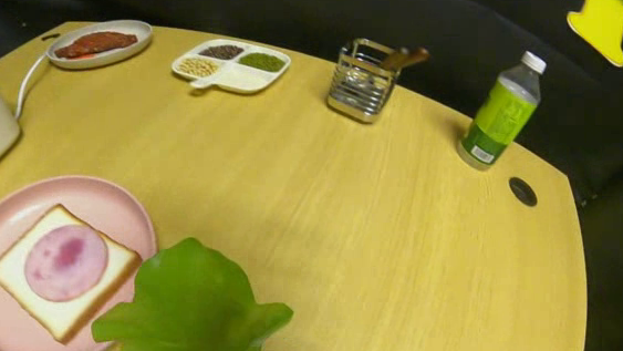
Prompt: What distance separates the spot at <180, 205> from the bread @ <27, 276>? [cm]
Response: about 17.1 cm

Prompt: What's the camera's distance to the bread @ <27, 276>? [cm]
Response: about 22.0 cm

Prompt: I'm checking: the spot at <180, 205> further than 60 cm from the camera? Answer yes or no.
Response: no

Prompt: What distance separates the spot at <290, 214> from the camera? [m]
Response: about 0.362 m

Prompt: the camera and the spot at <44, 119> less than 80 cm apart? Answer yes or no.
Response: yes

